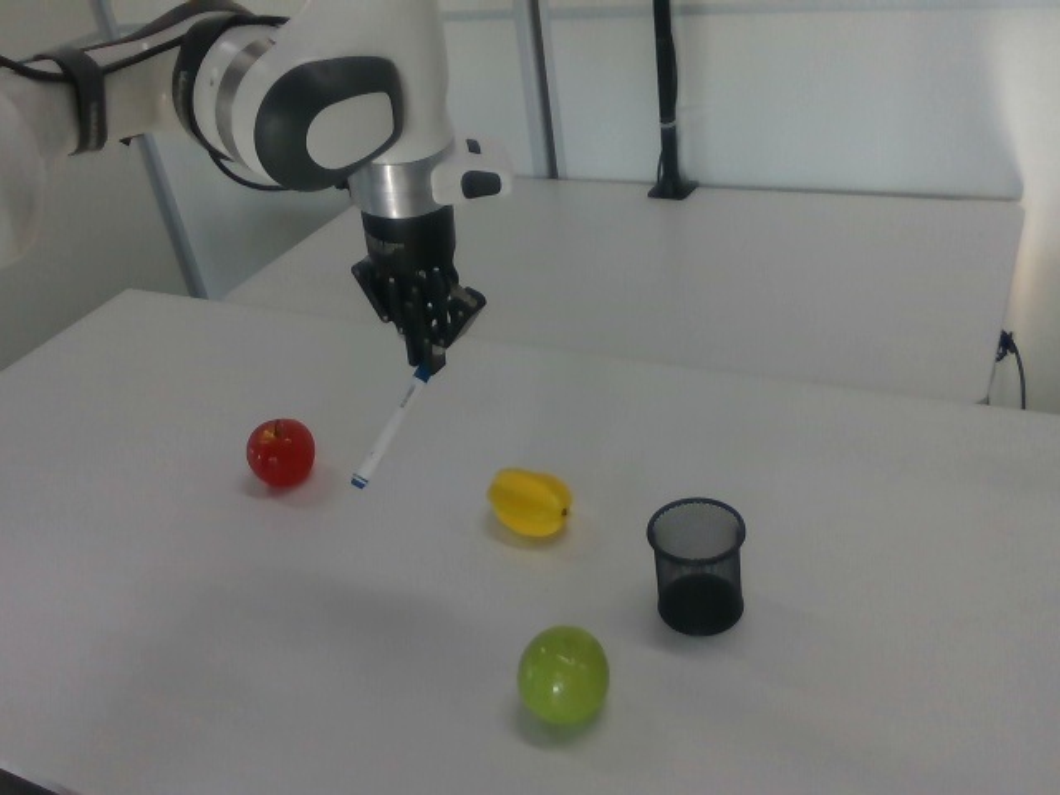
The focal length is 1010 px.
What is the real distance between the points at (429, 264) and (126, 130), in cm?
24.7
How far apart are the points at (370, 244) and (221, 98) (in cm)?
18.4
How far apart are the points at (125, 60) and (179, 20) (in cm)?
6.0
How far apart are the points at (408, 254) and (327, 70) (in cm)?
18.3
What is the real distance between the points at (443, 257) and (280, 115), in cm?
21.1
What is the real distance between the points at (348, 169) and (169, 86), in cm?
13.9
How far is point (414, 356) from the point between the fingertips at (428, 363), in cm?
1.5
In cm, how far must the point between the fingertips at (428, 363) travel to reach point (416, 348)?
1.9
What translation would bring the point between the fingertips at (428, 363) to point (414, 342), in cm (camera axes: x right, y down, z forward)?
-1.0, -1.9, -1.7
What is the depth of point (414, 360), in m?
0.929
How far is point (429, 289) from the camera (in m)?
0.850
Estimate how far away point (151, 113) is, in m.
0.705
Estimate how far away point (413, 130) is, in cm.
74.0
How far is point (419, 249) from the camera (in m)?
0.810
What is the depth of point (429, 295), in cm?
85.5
